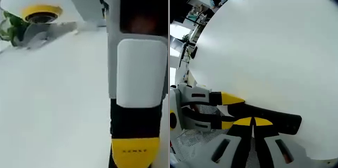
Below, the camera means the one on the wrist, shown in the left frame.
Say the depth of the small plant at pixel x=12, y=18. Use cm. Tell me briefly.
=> Measured from the camera, the small plant at pixel x=12, y=18 is 58.7 cm away.
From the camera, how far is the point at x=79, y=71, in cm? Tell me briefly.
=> In this image, the depth of the point at x=79, y=71 is roughly 30.7 cm.
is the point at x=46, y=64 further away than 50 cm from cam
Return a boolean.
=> false
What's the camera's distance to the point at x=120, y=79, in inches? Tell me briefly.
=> From the lens, the point at x=120, y=79 is about 2.6 in away.
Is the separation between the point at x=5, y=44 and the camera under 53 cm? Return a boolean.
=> false
